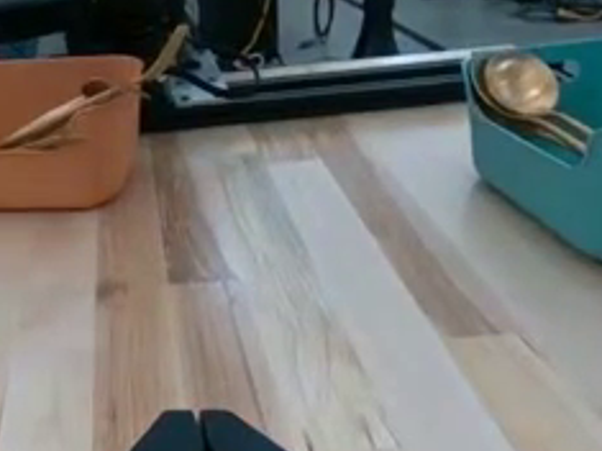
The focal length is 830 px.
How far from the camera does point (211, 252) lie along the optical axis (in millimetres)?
527

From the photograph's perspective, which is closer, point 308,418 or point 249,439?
point 249,439

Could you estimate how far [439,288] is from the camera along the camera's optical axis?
0.49 metres

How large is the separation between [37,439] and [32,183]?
0.880 ft

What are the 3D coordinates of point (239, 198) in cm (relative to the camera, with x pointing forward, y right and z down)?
(61.1, -4.7, -1.9)

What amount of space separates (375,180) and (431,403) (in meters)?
0.27

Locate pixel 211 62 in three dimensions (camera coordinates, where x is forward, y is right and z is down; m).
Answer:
(0.802, -0.088, -0.153)

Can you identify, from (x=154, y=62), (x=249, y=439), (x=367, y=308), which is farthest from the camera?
(x=154, y=62)

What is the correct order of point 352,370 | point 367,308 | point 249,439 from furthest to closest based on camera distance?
point 367,308
point 352,370
point 249,439

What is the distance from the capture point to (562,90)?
25.70 inches

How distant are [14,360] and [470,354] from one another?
0.23 meters

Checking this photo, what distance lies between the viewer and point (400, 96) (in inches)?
31.28

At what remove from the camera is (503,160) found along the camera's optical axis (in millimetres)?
577

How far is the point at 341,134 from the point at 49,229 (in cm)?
27.6

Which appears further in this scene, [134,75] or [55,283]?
[134,75]

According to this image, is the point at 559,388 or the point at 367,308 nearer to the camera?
the point at 559,388

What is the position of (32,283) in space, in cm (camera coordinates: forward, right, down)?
(49.0, -16.4, 3.5)

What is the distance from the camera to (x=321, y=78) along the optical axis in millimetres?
821

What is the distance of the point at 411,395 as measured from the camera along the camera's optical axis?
39.4 cm

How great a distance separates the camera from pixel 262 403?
0.39m

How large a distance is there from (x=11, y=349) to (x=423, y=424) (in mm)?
212

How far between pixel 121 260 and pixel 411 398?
214 millimetres

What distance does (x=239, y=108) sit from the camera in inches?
29.97
